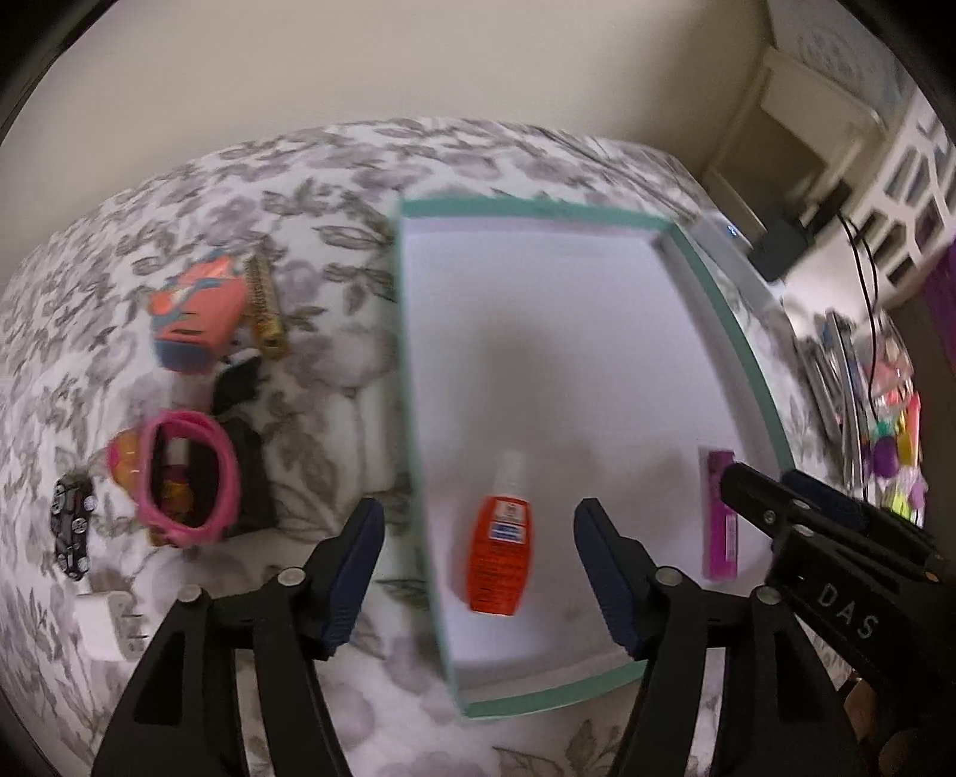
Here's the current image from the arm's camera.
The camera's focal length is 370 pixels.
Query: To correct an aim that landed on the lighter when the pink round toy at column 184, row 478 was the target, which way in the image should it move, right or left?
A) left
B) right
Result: A) left
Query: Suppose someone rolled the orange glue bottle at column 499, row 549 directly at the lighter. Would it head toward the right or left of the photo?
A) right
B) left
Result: A) right
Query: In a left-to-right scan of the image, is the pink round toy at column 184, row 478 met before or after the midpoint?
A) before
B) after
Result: A) before
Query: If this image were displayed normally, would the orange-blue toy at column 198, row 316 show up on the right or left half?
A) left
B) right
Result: A) left
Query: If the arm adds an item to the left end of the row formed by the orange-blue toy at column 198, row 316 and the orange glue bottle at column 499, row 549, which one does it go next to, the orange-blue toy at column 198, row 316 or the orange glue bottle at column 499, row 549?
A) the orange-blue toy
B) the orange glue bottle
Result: A) the orange-blue toy
